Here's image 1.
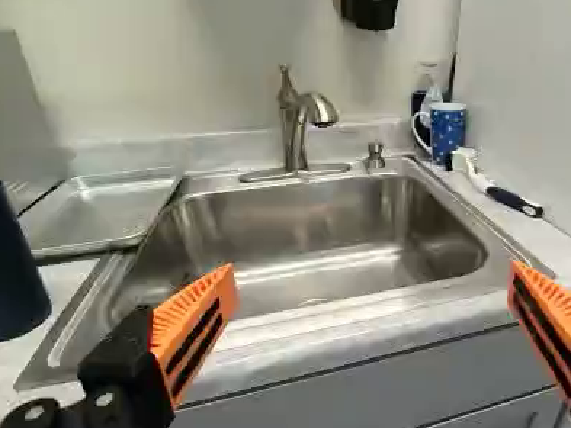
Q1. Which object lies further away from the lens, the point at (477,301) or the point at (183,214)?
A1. The point at (183,214)

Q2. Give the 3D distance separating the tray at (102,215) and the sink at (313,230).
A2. 16.1 in

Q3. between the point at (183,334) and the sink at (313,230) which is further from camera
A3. The sink at (313,230)

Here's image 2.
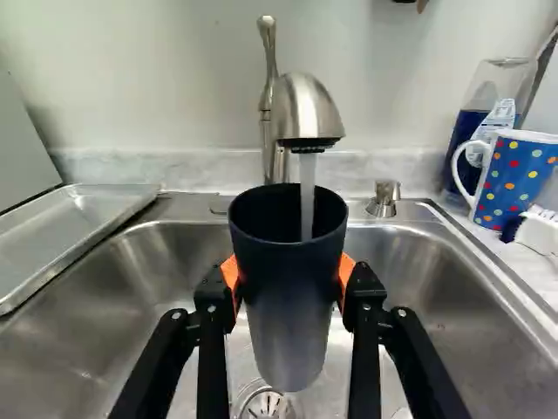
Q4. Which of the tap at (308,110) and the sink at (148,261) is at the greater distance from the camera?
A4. The sink

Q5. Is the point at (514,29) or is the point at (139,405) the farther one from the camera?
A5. The point at (514,29)

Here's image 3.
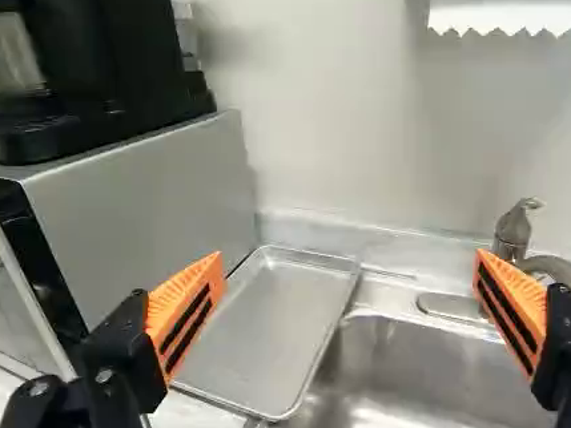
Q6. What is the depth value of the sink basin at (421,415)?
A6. 22.1 in

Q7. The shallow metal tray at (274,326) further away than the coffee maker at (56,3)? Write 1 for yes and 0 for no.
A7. 1

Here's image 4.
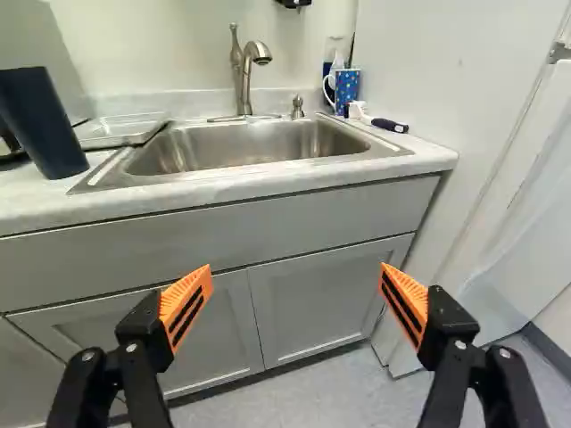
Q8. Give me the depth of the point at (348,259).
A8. 21.6 in

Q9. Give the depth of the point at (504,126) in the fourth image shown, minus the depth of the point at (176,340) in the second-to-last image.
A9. 8.4 in

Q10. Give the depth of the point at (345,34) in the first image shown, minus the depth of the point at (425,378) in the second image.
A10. 28.0 in

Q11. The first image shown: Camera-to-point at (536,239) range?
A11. 19.1 in

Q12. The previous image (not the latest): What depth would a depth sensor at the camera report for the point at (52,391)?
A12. 4.8 in

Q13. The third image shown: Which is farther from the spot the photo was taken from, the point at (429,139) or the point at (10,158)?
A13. The point at (429,139)

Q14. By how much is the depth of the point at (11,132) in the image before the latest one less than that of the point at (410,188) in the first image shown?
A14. 15.9 in

